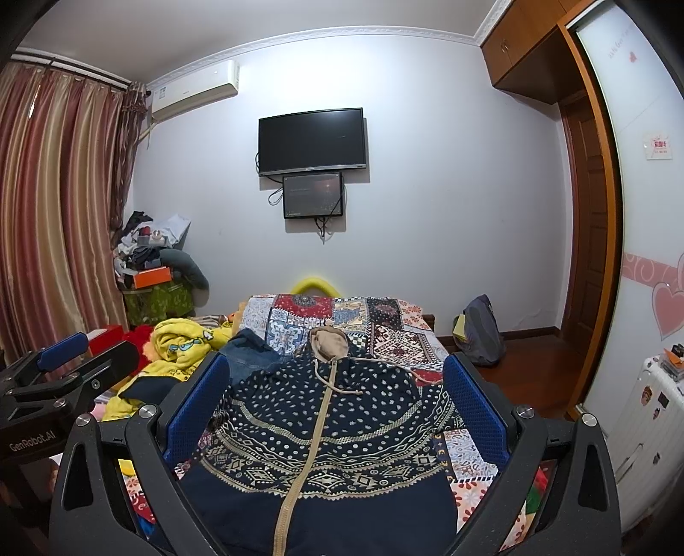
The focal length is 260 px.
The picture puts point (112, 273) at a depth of 1.44 m.
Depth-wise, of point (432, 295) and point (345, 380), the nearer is point (345, 380).
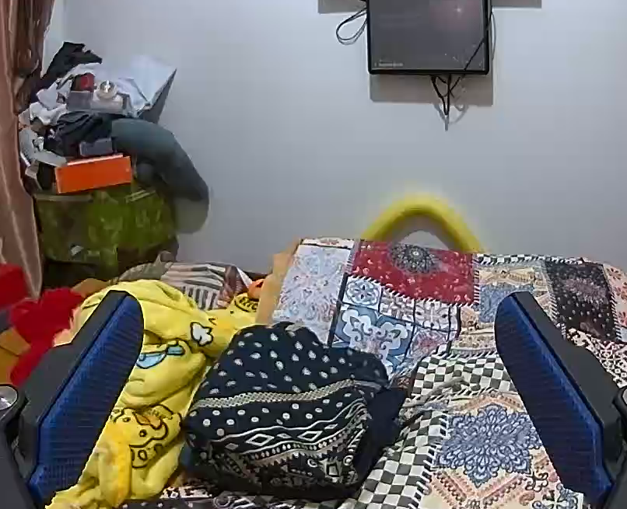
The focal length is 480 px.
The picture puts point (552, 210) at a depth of 1.45 m.
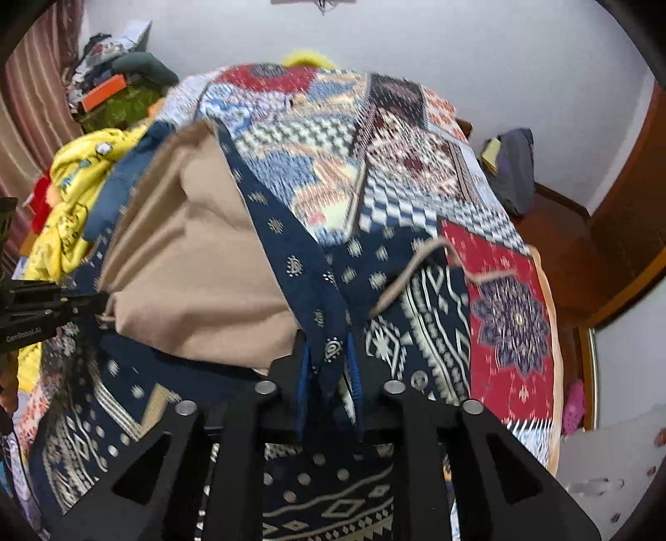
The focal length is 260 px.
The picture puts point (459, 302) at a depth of 0.18 m.
